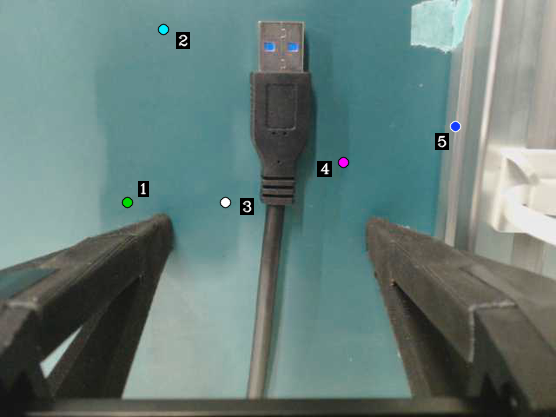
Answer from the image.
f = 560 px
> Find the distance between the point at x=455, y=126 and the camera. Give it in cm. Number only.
14.7
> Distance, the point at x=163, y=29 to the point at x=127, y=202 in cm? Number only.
4.8
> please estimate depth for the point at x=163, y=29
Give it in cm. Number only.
14.3
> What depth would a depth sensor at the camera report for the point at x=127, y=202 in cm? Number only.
15.9
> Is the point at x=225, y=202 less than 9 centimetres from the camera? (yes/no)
no
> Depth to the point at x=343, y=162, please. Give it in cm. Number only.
15.7
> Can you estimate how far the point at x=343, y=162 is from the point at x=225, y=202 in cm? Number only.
3.5
